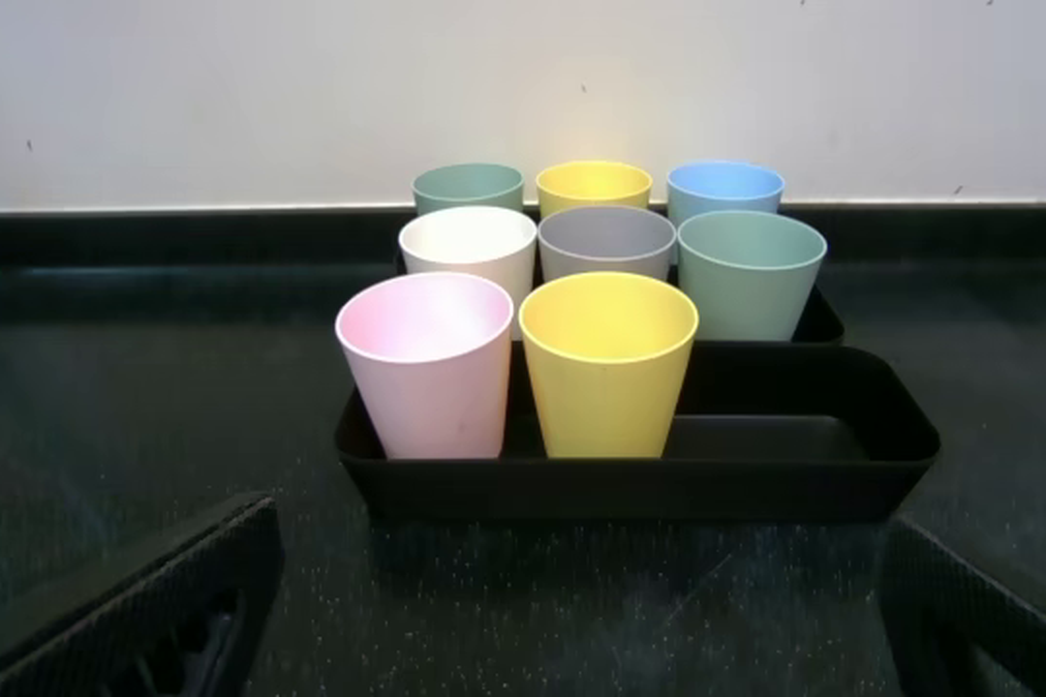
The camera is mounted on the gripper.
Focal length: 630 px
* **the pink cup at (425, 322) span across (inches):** 2.6
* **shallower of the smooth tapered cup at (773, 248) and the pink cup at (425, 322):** pink cup
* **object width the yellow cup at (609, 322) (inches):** 2.5
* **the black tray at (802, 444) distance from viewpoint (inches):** 12.7
